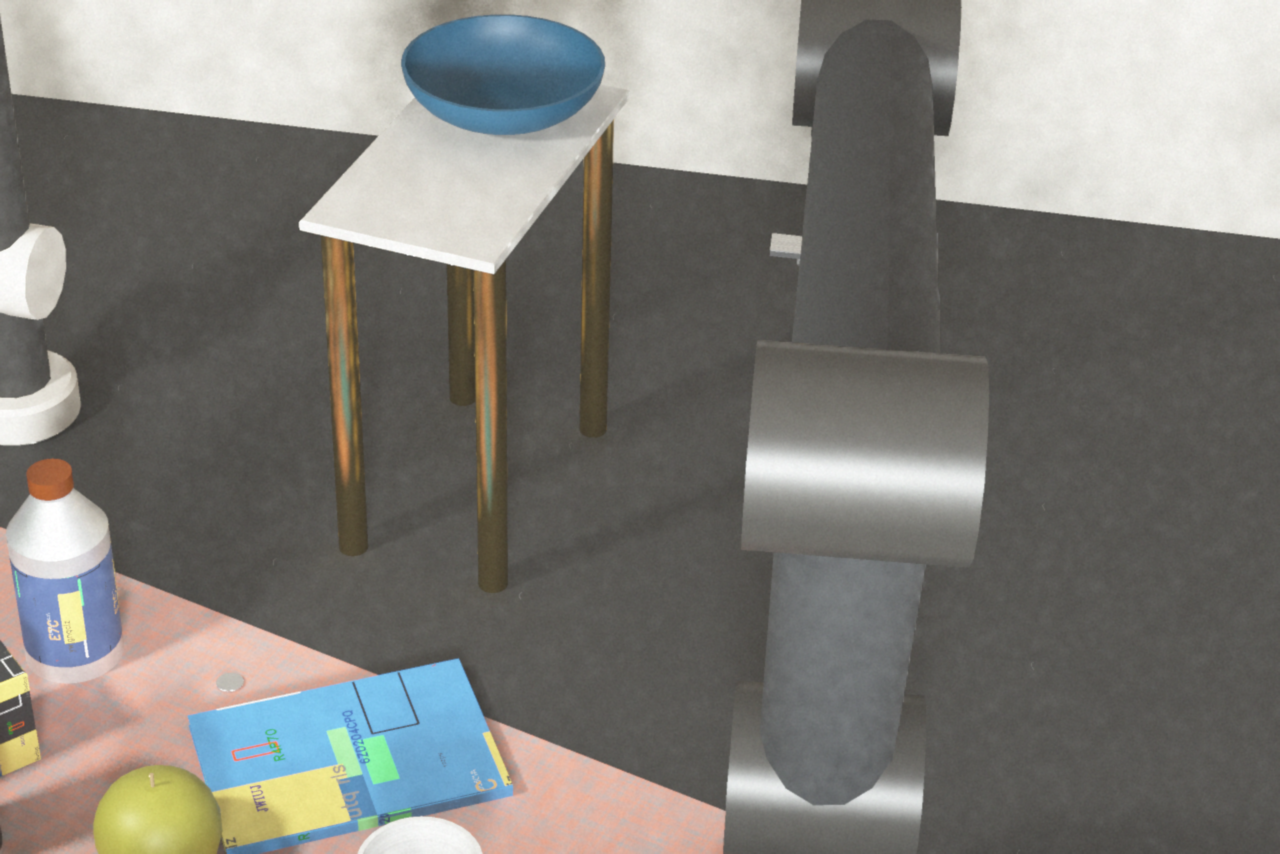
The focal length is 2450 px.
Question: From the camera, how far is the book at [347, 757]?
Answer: Roughly 1.66 metres.

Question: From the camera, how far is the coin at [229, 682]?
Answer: Roughly 1.73 metres.

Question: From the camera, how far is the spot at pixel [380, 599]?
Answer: Roughly 1.81 metres.

